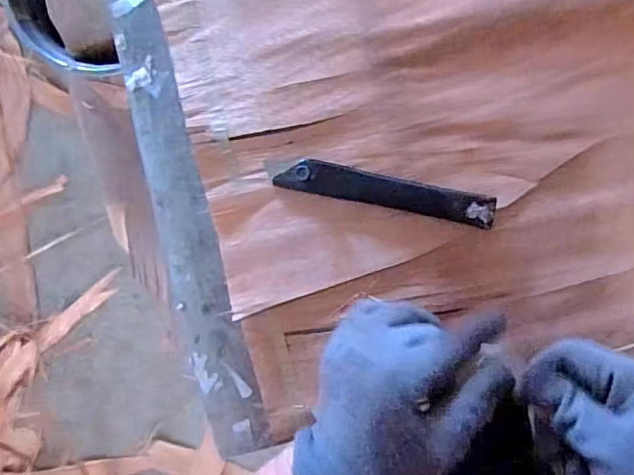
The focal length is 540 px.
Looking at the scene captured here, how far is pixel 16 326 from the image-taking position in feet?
4.258

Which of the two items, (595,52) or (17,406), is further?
(17,406)

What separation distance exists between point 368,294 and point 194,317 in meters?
0.129

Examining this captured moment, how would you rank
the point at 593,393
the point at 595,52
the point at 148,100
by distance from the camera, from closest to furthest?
the point at 593,393, the point at 595,52, the point at 148,100

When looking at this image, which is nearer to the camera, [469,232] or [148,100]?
[469,232]

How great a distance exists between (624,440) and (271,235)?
0.840 feet

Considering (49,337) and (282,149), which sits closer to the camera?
(282,149)

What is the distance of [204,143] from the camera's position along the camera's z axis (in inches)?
15.90

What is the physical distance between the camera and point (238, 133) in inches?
15.83

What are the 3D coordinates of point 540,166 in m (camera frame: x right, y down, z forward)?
(0.162, -0.051, 0.370)

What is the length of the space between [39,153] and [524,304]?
1229mm

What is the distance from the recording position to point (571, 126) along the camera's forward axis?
0.365 meters

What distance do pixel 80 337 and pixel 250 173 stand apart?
100.9 centimetres

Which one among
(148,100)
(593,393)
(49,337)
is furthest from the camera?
(49,337)

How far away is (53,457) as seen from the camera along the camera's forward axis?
4.184ft

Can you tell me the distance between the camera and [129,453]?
125.2cm

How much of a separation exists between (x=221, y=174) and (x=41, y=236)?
41.75 inches

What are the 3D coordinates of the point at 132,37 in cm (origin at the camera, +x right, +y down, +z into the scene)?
(-14.0, -15.5, 42.5)

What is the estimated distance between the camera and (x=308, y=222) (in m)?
0.398

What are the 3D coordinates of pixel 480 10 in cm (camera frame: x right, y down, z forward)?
(11.8, -16.4, 36.5)

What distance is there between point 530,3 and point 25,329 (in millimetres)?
1256

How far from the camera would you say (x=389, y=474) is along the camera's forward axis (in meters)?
0.275

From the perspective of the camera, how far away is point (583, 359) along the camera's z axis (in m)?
0.293
